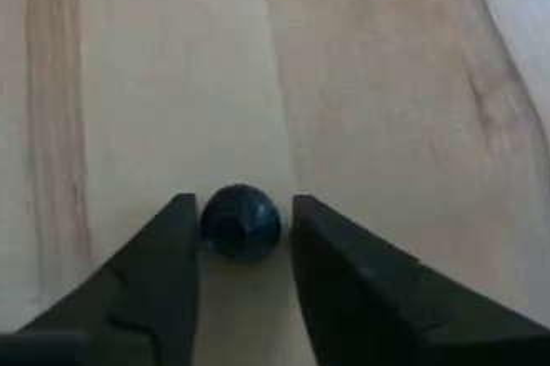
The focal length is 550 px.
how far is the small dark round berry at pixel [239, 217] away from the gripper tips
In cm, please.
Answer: 0.7 cm
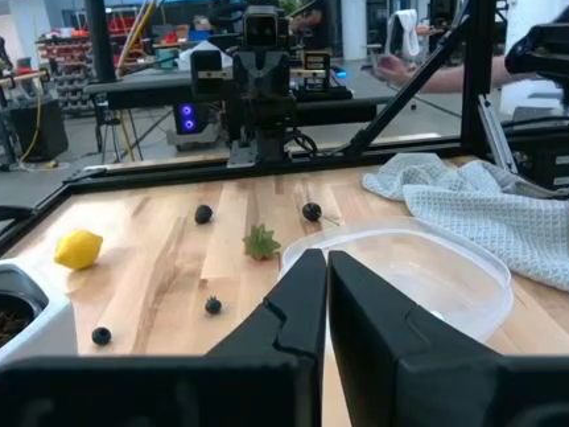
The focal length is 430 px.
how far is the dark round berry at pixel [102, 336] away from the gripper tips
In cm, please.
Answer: 44.9 cm
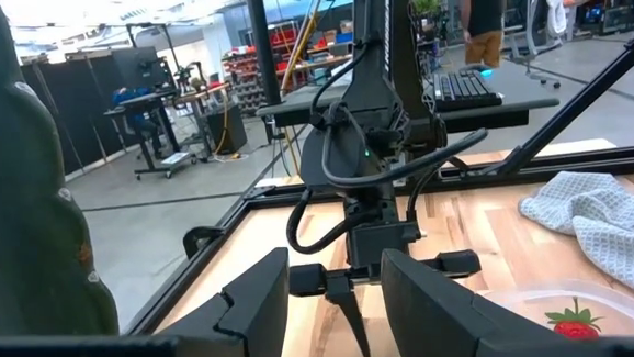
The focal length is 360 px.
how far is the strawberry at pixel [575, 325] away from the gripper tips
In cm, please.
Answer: 43.0 cm
